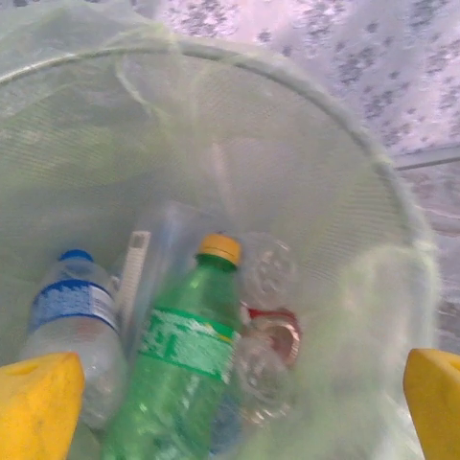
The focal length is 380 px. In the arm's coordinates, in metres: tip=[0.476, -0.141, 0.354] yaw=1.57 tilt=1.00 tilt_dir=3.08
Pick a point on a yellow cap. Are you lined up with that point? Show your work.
Yellow cap: at (220, 249)
Where the gripper would land, going straight down: (219, 425)
Error right in the picture ≈ -0.003 m
Error up in the picture ≈ 0.108 m
Picture right, in the arm's axes = (cos(yaw), sin(yaw)) = (cos(1.57), sin(1.57)) = (0.001, 1.000)
Picture up, in the arm's axes = (-sin(yaw), cos(yaw)) = (-1.000, 0.001)
Move = error right × picture right + error up × picture up = -0.003 × (0.001, 1.000) + 0.108 × (-1.000, 0.001) = (-0.108, -0.003) m
Goal = tip + move = (0.476, -0.141) + (-0.108, -0.003) = (0.368, -0.144) m
Length of the move = √((-0.108)² + (-0.003)²) = 0.108 m
Lined up (within 0.02 m)? 0.108 ≥ 0.02, so no
